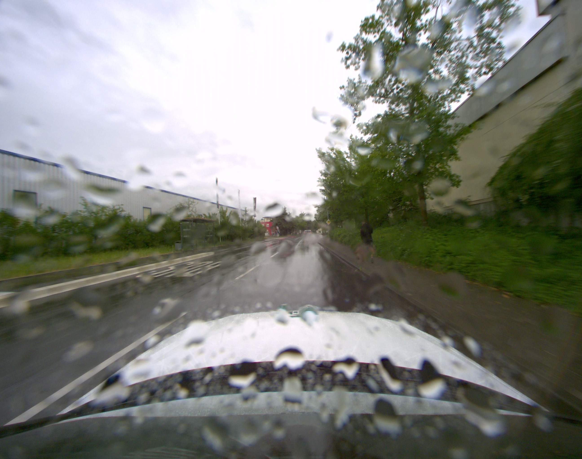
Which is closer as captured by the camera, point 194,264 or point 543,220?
point 543,220

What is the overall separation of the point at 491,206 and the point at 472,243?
624cm

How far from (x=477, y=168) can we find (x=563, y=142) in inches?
369

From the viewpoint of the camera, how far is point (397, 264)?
818 cm

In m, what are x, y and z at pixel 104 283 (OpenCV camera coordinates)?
(-6.31, 1.80, 7.23)

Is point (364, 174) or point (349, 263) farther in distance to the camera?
point (364, 174)

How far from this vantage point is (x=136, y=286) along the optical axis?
14.7m

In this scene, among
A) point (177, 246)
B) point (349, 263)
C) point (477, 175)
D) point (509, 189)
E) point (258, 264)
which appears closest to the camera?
point (509, 189)

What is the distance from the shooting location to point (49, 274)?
795cm

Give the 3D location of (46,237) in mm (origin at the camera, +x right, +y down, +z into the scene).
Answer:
(-12376, 432, 10828)

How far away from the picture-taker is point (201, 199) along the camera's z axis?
28680mm

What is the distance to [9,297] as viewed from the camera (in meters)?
5.10

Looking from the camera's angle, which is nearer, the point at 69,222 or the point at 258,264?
the point at 258,264

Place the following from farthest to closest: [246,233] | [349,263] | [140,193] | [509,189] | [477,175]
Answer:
1. [246,233]
2. [140,193]
3. [477,175]
4. [349,263]
5. [509,189]

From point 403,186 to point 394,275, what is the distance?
5.46m

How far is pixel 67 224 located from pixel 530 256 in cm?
1791

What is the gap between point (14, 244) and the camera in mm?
9514

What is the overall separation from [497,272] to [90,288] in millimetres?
10934

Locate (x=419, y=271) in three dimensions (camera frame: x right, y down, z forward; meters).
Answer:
(3.92, 1.34, 6.84)

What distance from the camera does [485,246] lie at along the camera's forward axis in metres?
6.28

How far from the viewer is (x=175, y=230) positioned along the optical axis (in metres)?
18.0

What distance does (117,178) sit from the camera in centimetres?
1747

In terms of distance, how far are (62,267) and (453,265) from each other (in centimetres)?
1403
